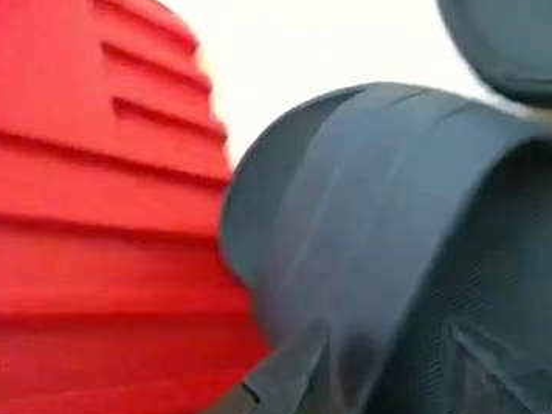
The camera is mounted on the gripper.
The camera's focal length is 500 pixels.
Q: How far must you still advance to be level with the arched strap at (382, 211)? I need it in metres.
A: 0.029m
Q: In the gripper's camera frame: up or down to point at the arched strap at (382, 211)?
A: Up
